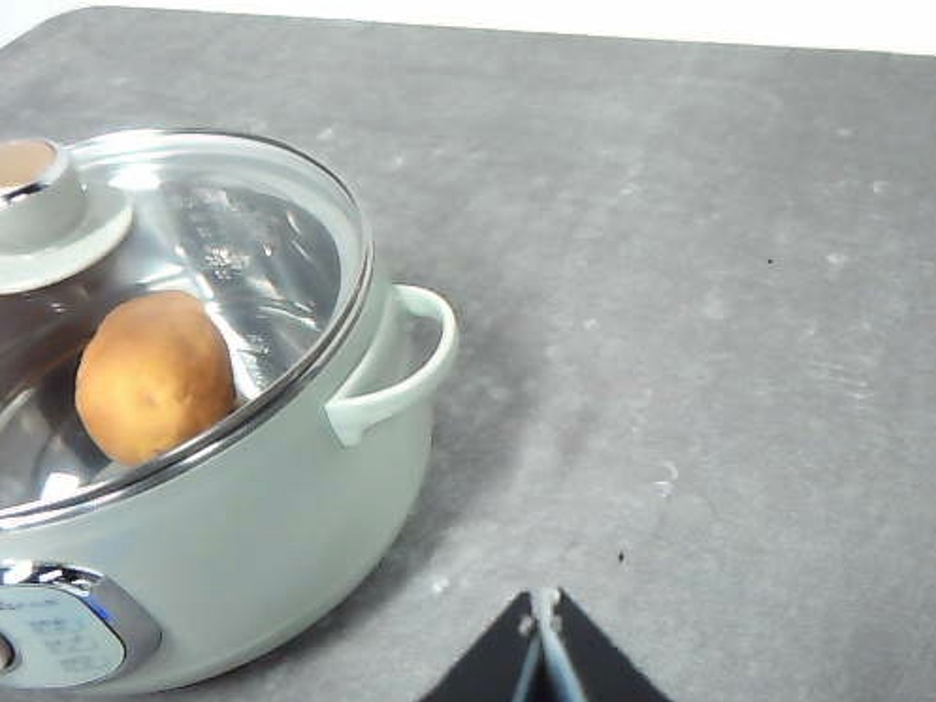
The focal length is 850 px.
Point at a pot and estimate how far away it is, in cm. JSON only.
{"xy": [85, 573], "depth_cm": 28.8}
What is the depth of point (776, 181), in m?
0.58
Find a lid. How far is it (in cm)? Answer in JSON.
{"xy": [232, 221], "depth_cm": 41.2}
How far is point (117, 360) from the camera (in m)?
0.36
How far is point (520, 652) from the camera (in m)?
0.11
